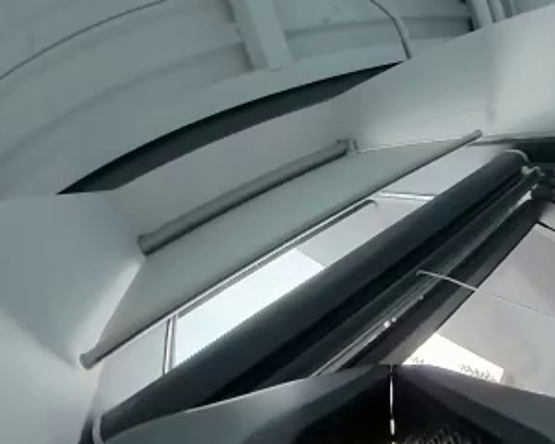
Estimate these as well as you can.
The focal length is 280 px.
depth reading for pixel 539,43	27.3 cm
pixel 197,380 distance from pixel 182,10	139.2 cm
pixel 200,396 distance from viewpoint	25.2 cm
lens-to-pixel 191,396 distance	25.3 cm
